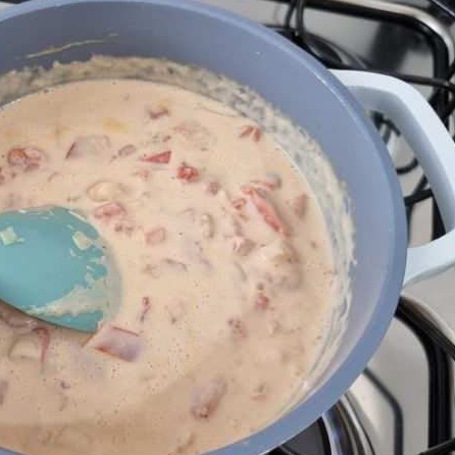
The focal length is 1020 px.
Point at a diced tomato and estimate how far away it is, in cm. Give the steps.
Pixel: (116, 343)
Edges: (92, 337), (142, 349)
Size in the image = sqrt((142 - 92)^2 + (349 - 337)^2) = 51 px
Physical size ≈ 2.3 cm
Distance from the camera = focal length * physical size / size in the image = 1020 * 2.3 / 51 = 46.0 cm
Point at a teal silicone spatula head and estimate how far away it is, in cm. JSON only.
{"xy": [28, 260], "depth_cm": 44.8}
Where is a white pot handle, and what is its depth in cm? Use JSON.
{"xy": [434, 168], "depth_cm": 41.7}
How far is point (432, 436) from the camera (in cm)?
44.0
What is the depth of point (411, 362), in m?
0.46
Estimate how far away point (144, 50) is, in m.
0.50
